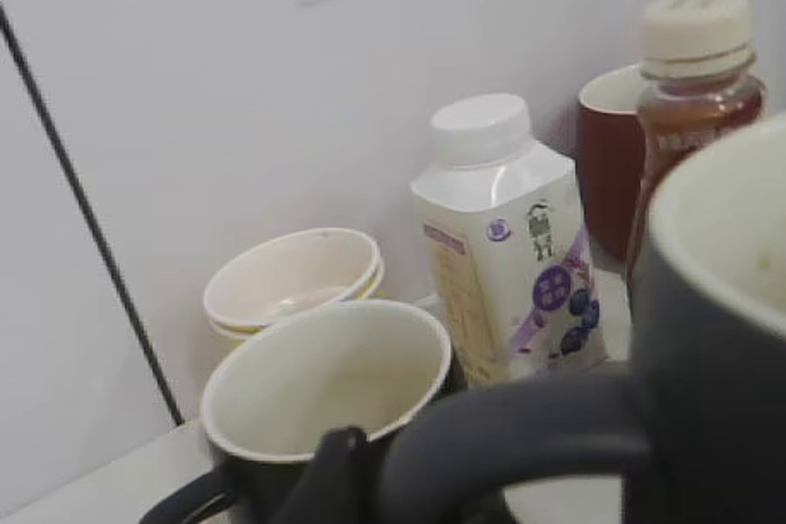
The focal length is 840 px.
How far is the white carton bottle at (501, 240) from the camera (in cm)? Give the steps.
True size ~ 6.6 cm
Opposite edges: (431, 262), (581, 217)
Apparent size = sqrt((581 - 431)**2 + (262 - 217)**2) = 157 px
Distance from the camera = focal length * true size / apparent size = 840 * 6.6 / 157 = 35.3 cm
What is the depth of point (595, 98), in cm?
44.8
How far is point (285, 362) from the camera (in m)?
0.294
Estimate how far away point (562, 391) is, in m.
0.084
